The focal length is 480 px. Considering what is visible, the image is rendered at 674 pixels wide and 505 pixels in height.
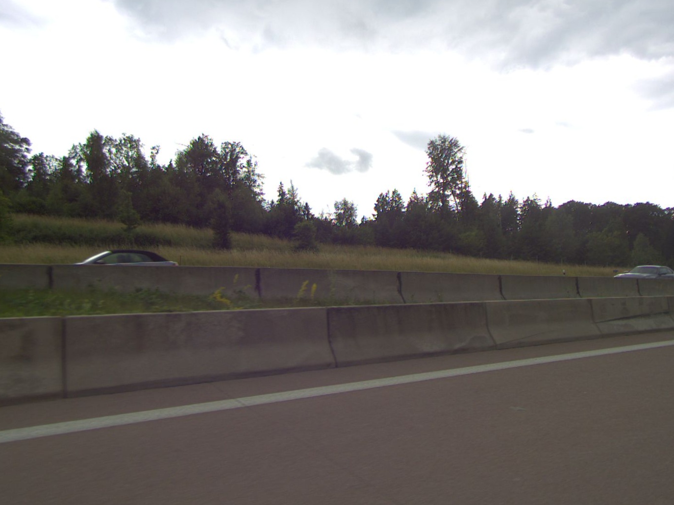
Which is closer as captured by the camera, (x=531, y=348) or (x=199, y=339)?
(x=199, y=339)

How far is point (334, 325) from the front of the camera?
7.09m

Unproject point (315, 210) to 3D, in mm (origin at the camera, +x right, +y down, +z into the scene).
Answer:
(-3156, -5826, 69197)

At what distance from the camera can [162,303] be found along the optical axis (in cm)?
697

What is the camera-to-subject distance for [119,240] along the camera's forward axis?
3709cm

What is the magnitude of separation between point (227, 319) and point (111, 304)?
1702 millimetres

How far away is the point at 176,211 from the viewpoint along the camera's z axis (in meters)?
49.3

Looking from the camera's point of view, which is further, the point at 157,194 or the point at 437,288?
the point at 157,194

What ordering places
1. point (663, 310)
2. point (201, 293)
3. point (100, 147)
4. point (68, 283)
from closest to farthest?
point (68, 283), point (201, 293), point (663, 310), point (100, 147)

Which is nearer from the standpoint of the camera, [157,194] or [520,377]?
[520,377]

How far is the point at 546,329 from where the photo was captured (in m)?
10.00

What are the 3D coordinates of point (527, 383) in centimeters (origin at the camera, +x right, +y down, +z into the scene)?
(232, 155, 618)

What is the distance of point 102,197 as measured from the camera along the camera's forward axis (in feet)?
176

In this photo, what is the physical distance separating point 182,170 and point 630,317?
49.0 meters

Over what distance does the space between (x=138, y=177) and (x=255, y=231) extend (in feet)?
50.4

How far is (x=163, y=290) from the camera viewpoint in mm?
7758

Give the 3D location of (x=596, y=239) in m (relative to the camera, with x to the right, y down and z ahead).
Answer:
(42.47, -2.10, 84.39)

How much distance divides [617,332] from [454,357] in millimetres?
5600

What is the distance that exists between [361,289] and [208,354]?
194 inches

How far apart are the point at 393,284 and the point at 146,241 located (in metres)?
32.0

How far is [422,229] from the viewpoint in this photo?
7096 cm

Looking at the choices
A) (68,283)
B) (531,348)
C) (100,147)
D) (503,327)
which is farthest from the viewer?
(100,147)

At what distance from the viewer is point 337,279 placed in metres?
9.99
